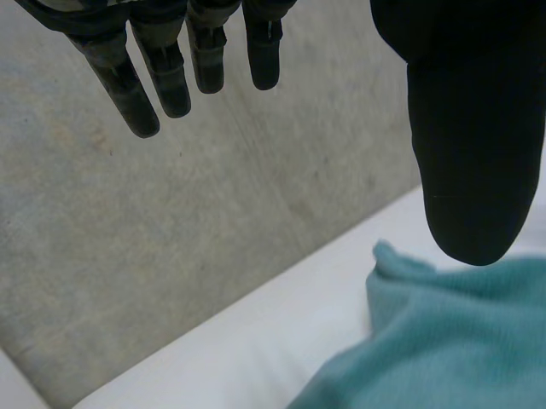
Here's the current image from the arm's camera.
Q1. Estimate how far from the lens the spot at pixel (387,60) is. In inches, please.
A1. 29.9 in

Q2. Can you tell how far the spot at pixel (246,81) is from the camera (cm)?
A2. 66.7 cm

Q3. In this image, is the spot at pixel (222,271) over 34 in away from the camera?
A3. no

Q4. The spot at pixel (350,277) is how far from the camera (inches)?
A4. 23.1 in

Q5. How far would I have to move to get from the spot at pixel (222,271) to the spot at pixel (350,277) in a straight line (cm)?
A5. 26.0 cm

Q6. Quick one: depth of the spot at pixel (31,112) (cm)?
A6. 56.2 cm

